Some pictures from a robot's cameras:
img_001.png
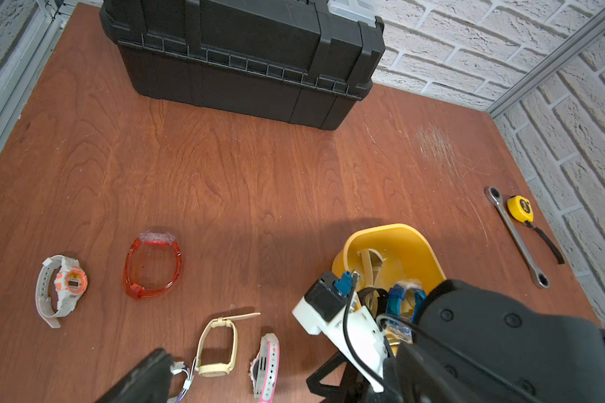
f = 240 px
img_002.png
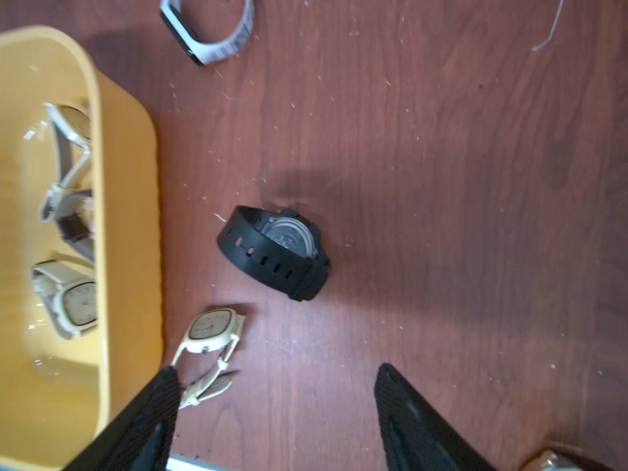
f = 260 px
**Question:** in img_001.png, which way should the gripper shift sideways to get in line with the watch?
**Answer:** left

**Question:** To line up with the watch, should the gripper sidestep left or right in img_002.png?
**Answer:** left

